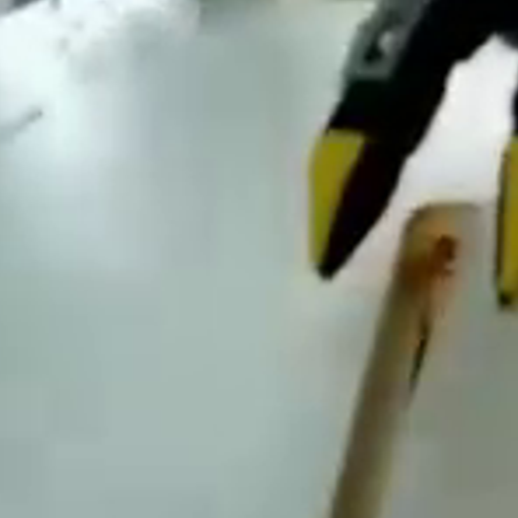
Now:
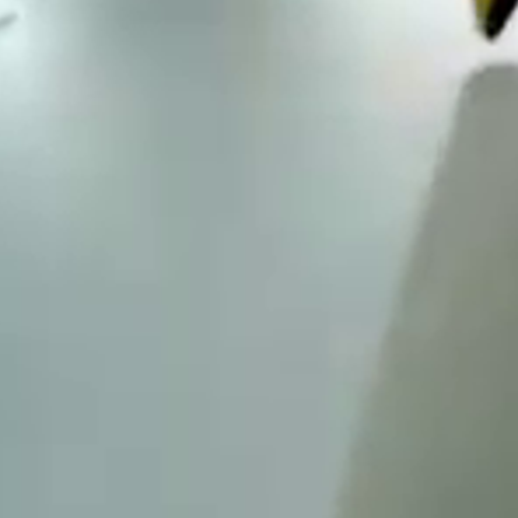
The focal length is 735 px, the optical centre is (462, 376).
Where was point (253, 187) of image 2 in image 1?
[219, 278]
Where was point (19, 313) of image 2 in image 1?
[16, 371]
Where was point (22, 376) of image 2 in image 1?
[10, 422]
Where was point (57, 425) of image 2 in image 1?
[29, 462]
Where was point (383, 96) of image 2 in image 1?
hidden
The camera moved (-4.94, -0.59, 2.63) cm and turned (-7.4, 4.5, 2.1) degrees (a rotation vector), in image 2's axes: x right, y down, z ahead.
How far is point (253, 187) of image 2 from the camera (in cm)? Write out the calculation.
In image 1: (219, 278)
Lens distortion: too large to triangulate
Estimated depth ~ 24.2 cm
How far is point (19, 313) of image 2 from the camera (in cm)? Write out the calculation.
In image 1: (16, 371)
Lens distortion: too large to triangulate
Estimated depth ~ 20.3 cm
